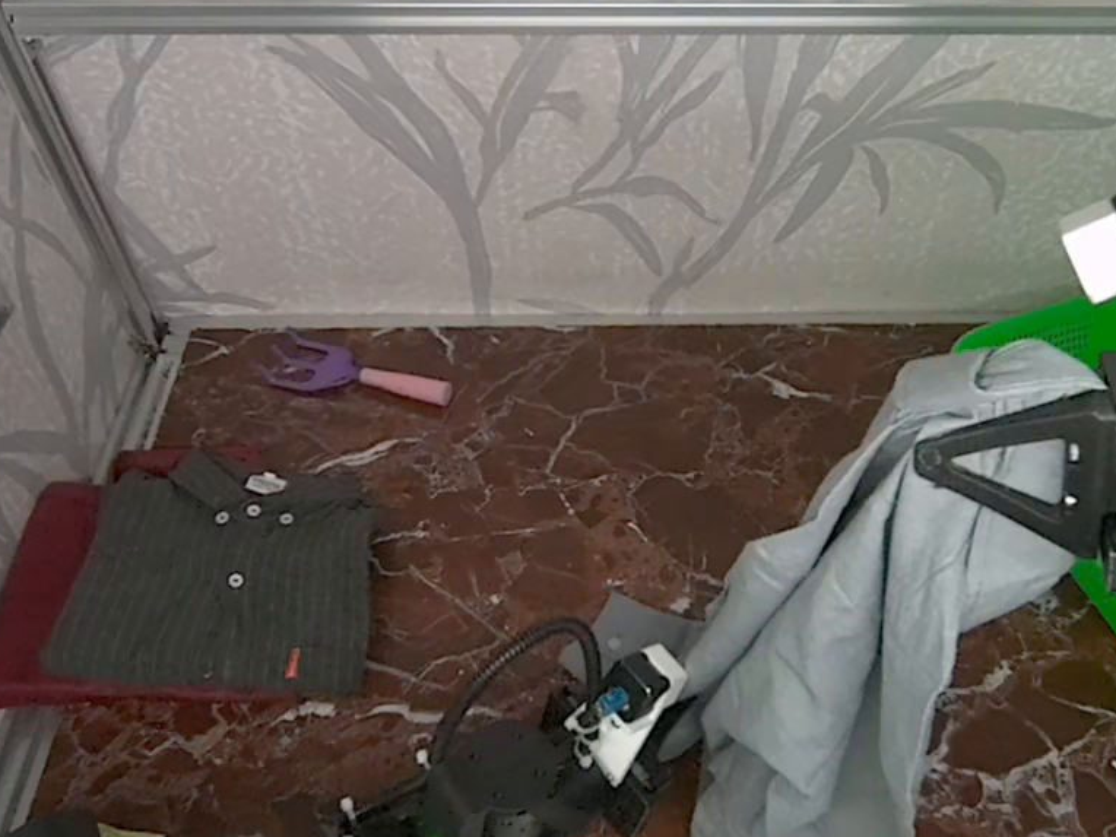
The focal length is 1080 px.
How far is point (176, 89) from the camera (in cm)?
105.1
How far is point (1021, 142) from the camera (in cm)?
111.6
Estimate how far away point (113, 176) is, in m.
1.12
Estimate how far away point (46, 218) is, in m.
1.09
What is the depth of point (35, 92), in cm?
101.3
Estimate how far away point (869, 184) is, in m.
1.16
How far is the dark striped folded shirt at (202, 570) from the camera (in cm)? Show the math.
Opposite edges: (67, 553), (336, 587)
Real span ≈ 23.6 cm
Apparent span = √((336 - 67)² + (587 - 553)²) = 271 px
Depth = focal length × real span / apparent span = 1080 × 23.6 / 271 = 94.1 cm
